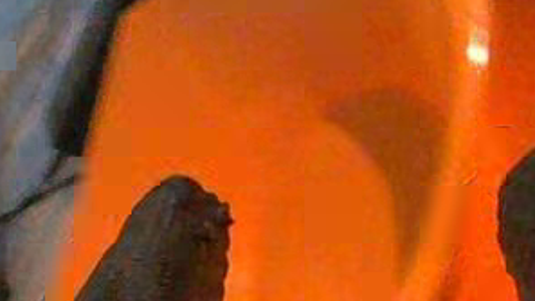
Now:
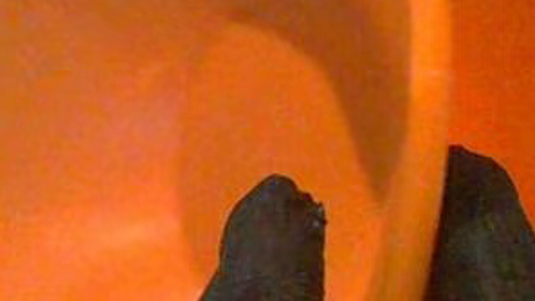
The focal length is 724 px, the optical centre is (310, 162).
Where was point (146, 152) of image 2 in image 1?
hidden
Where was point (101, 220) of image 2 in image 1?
hidden
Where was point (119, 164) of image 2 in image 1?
hidden
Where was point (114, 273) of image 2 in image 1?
out of view
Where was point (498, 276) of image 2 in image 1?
on the gripper
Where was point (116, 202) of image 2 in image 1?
hidden
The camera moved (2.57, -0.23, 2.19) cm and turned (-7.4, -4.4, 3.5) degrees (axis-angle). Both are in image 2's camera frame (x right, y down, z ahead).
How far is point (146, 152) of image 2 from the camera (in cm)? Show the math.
In image 1: hidden, so can't triangulate
Depth by eye ~ 22.9 cm
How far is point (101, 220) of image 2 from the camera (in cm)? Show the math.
In image 1: hidden, so can't triangulate
Depth by eye ~ 23.7 cm
